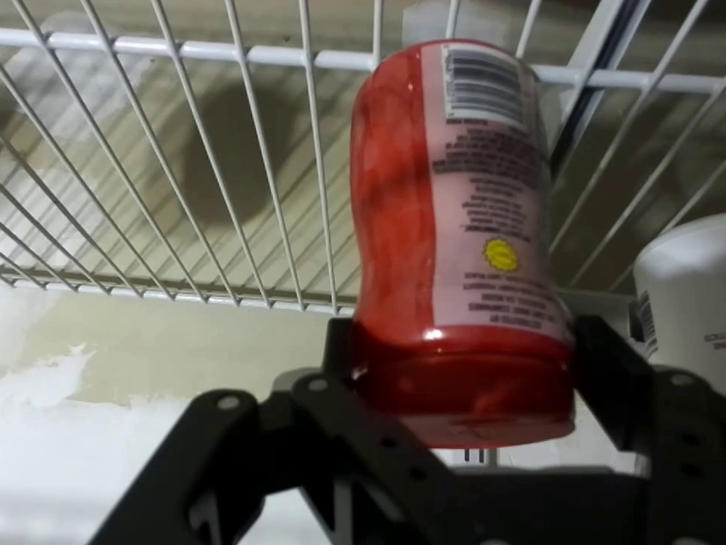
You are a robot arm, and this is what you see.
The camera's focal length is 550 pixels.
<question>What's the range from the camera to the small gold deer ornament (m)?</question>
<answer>I can't find the small gold deer ornament in this picture.</answer>
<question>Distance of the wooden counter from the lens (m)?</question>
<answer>This image doesn't seem to have a wooden counter in it.</answer>
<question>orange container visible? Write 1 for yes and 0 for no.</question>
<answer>1</answer>
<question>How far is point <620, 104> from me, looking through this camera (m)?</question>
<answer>Roughly 0.21 m from the viewpoint.</answer>
